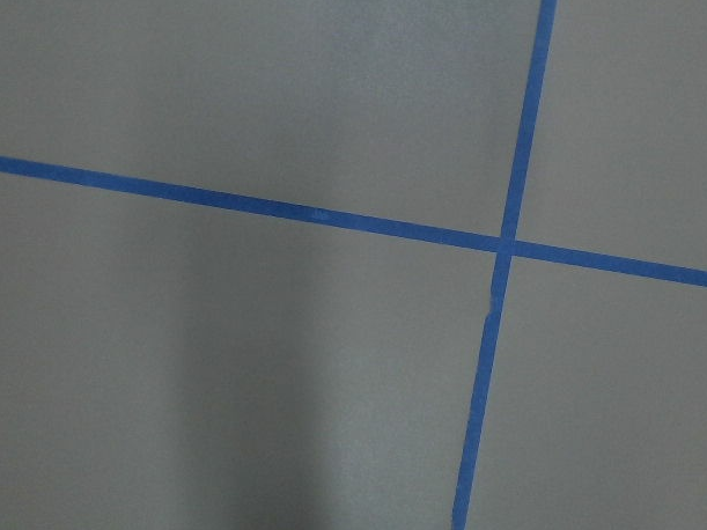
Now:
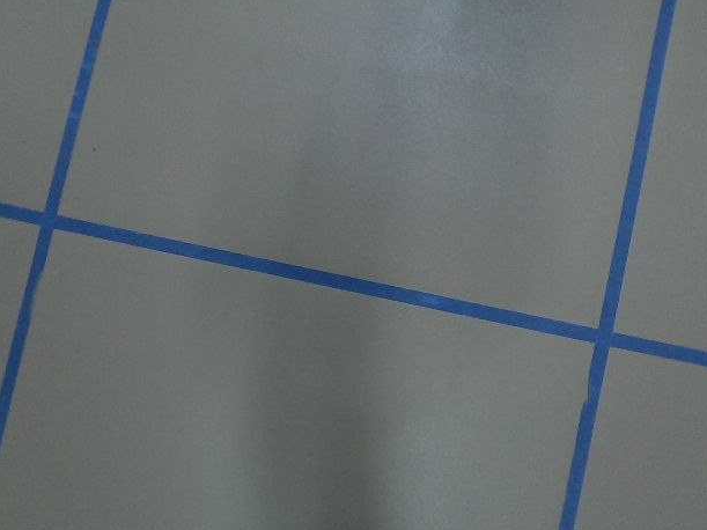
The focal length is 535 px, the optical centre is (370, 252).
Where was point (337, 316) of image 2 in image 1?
[221, 238]
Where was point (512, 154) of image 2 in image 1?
[404, 52]
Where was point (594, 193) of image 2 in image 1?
[492, 93]
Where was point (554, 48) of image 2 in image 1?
out of view
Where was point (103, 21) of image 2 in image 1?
out of view
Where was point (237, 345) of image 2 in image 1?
[113, 274]
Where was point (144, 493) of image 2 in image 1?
[23, 438]
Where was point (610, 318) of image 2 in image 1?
[511, 226]
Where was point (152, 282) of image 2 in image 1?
[12, 210]
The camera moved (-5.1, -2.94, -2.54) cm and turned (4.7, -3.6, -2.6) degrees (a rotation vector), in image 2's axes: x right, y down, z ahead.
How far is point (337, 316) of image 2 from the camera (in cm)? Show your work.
Match in image 1: (221, 238)
Lens distortion: small
Without the rotation = (221, 238) rotated by (-4.7, 3.6, 2.6) degrees = (256, 276)
Shift in x = 256 - 337 = -81 px
Pixels from centre = 256 - 370 = -114 px
Depth = (focal length · move right - pixels from centre · move ahead) / shift = (535 · (-5.1) - (-114) · (-2.54)) / (-81) = (-2728.5 - 289.56) / (-81) = -3018.06 / (-81) = 37.3 cm
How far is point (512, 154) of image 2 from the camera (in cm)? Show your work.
Match in image 1: (404, 52)
Lens distortion: small
Without the rotation = (404, 52) rotated by (-4.7, 3.6, 2.6) degrees = (444, 102)
Shift in x = 444 - 512 = -68 px
Pixels from centre = 444 - 370 = 74 px
Depth = (focal length · move right - pixels from centre · move ahead) / shift = (535 · (-5.1) - 74 · (-2.54)) / (-68) = (-2728.5 - (-187.96)) / (-68) = -2540.54 / (-68) = 37.4 cm
